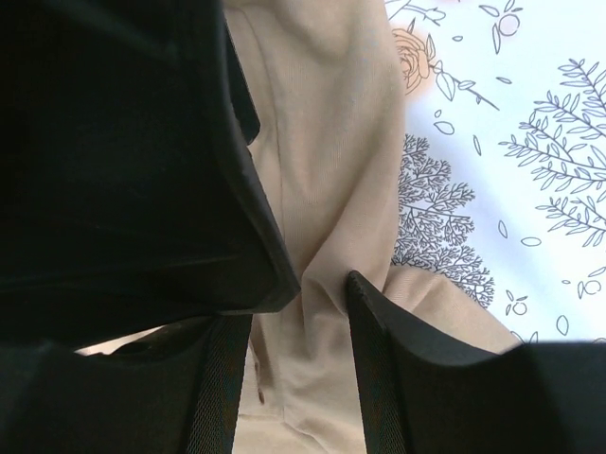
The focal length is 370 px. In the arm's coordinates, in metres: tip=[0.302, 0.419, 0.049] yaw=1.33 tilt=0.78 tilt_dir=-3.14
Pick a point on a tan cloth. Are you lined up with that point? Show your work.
Tan cloth: at (323, 70)
Going straight down, the gripper lands at: (302, 276)
Error right in the picture ≈ 0.006 m
Error up in the picture ≈ 0.085 m
Picture right, in the arm's axes = (cos(yaw), sin(yaw)) = (cos(1.33), sin(1.33)) = (0.238, 0.971)
Picture up, in the arm's axes = (-sin(yaw), cos(yaw)) = (-0.971, 0.238)
Move = error right * picture right + error up * picture up = 0.006 * (0.238, 0.971) + 0.085 * (-0.971, 0.238) = (-0.081, 0.026) m
Goal = tip + move = (0.302, 0.419) + (-0.081, 0.026) = (0.221, 0.445) m
Length of the move = sqrt((-0.081)^2 + 0.026^2) = 0.085 m
Lined up (within 0.02 m)? 0.085 >= 0.02, so no
